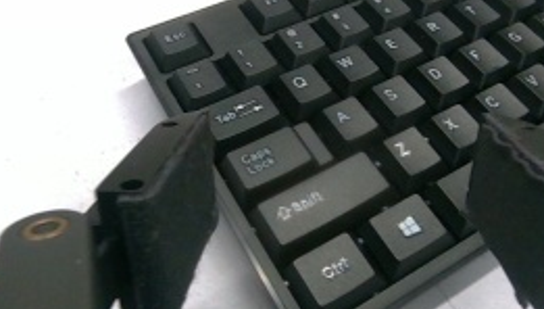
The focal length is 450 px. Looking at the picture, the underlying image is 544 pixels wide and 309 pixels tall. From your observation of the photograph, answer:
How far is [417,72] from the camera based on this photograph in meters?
0.150

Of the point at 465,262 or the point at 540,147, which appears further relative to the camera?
the point at 465,262

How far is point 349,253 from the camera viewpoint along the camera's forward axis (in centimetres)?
11.5

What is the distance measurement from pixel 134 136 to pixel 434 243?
107mm

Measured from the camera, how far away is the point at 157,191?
0.252 ft

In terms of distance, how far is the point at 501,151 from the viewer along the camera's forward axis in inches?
3.42

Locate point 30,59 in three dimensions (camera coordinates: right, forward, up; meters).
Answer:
(-0.093, 0.188, 0.036)

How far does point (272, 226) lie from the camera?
0.120 meters

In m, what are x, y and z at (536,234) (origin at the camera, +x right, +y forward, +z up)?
(0.047, 0.076, -0.014)

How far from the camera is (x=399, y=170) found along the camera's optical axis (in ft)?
0.426

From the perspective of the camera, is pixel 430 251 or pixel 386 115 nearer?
pixel 430 251

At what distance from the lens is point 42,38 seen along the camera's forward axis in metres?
0.194

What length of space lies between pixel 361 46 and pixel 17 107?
0.126 meters

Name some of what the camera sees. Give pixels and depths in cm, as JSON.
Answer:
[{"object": "black plastic keyboard", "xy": [453, 94], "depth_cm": 14.5}]

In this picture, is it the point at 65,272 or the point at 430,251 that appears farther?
the point at 430,251

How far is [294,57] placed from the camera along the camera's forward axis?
0.155 meters

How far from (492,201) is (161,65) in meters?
0.114

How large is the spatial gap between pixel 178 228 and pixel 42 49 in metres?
0.140
